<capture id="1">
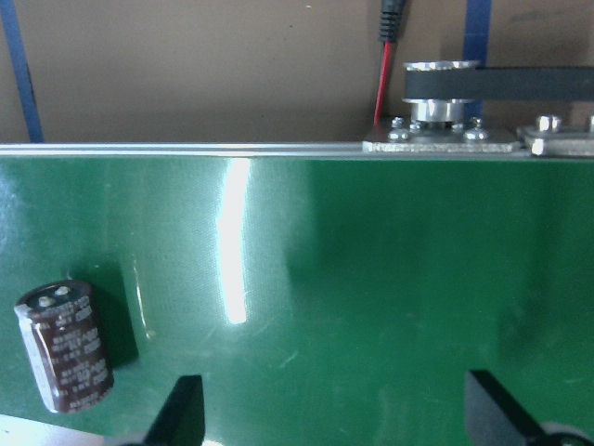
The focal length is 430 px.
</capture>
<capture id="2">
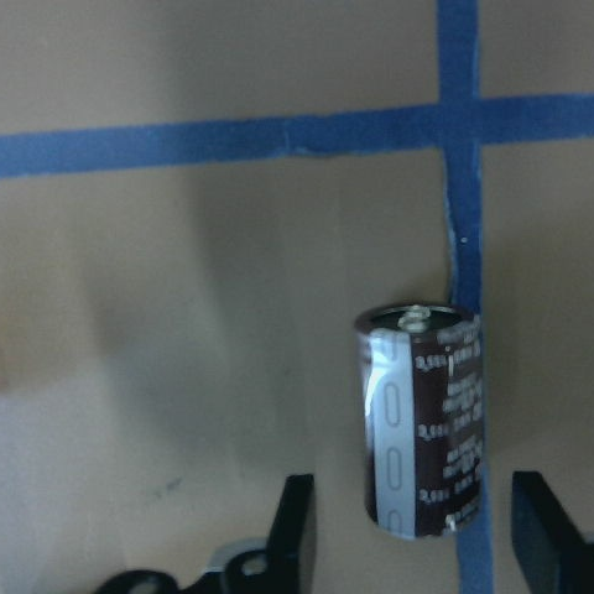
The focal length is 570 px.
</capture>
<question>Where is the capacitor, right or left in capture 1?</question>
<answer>left</answer>
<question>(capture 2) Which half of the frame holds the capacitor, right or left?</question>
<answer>right</answer>
